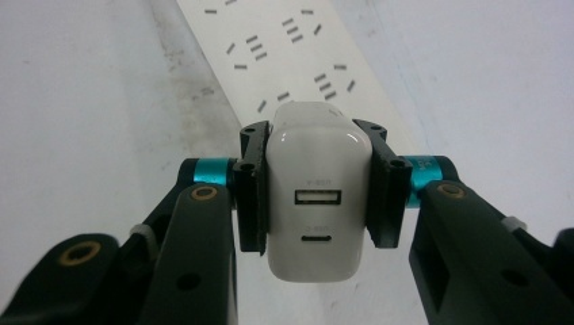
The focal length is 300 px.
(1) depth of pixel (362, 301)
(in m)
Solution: Close to 0.188 m.
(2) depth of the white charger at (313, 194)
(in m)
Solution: Close to 0.092 m.
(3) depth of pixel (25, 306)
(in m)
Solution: Close to 0.046 m.
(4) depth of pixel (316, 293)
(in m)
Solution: Close to 0.189 m.
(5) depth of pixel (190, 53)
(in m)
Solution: Close to 0.211 m.
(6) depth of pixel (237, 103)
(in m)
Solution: Close to 0.176 m.
